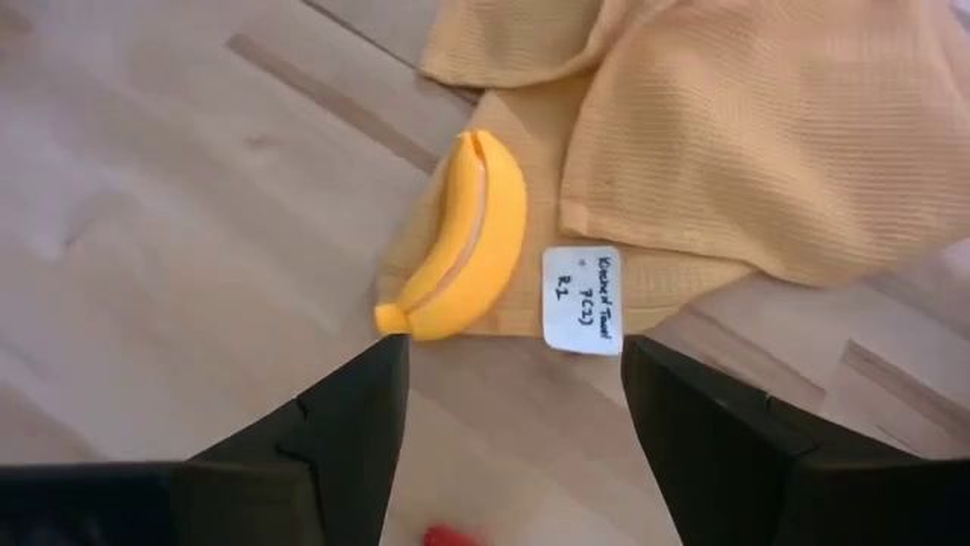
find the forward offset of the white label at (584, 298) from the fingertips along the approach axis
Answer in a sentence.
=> Depth-wise, along the approach, the white label at (584, 298) lies in front of the fingers by 4.2 inches.
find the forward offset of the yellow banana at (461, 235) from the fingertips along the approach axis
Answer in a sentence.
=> Depth-wise, along the approach, the yellow banana at (461, 235) lies in front of the fingers by 3.8 inches.
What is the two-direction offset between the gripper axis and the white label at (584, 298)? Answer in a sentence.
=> To center the white label at (584, 298) on the tool axis, the gripper moves 1.4 inches to the right and 1.3 inches down.
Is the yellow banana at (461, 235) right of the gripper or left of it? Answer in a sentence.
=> In this image, the yellow banana at (461, 235) sits on the gripper's left.
